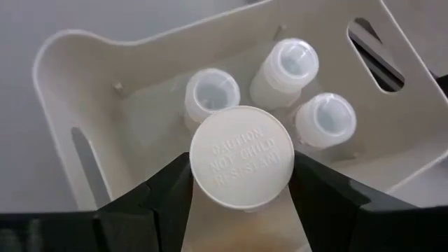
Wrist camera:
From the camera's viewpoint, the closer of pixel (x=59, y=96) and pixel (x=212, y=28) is pixel (x=59, y=96).
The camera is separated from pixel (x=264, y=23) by 173 mm.
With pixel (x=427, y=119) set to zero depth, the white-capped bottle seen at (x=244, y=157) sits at -41 mm.
